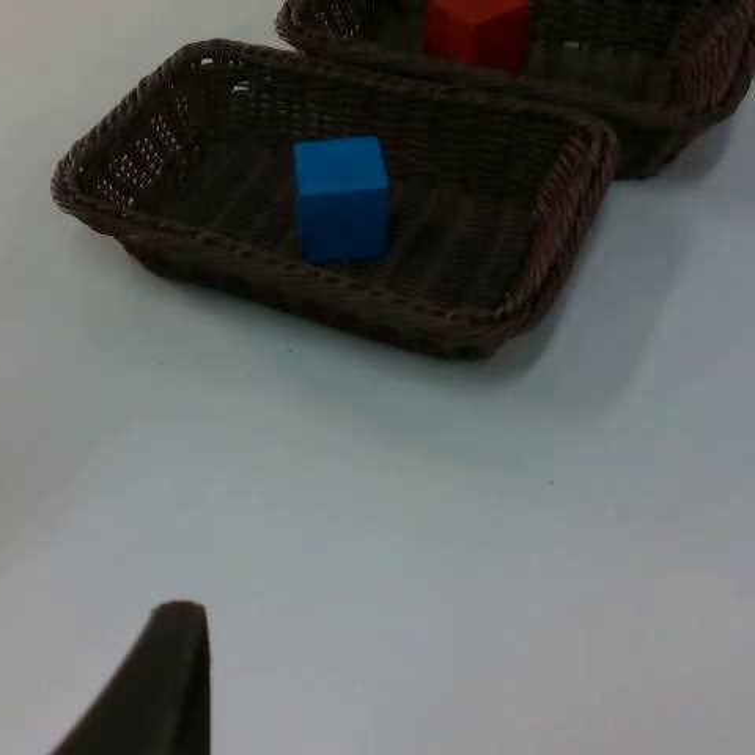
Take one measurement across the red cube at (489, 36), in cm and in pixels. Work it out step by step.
True span ≈ 6.8 cm
Opposite edges: (423, 36), (527, 36)
Span in pixels = 527 - 423 = 104 px
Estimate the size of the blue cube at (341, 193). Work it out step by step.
True span ≈ 6.9 cm
Opposite edges: (339, 138), (345, 259)
Span in pixels = √((345 - 339)² + (259 - 138)²) = 121 px
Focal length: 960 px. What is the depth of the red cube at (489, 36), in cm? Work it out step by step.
Depth = focal length · true span / span in pixels = 960 · 6.8 / 104 = 62.8 cm
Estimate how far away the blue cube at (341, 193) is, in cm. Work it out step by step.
Depth = focal length · true span / span in pixels = 960 · 6.9 / 121 = 54.7 cm
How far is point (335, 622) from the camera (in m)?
0.425
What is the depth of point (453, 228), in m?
0.574
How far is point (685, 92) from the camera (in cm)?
63.3
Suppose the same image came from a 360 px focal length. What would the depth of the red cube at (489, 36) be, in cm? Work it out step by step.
Depth = focal length · true span / span in pixels = 360 · 6.8 / 104 = 23.5 cm
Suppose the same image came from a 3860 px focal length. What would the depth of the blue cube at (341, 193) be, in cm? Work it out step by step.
Depth = focal length · true span / span in pixels = 3860 · 6.9 / 121 = 220.1 cm
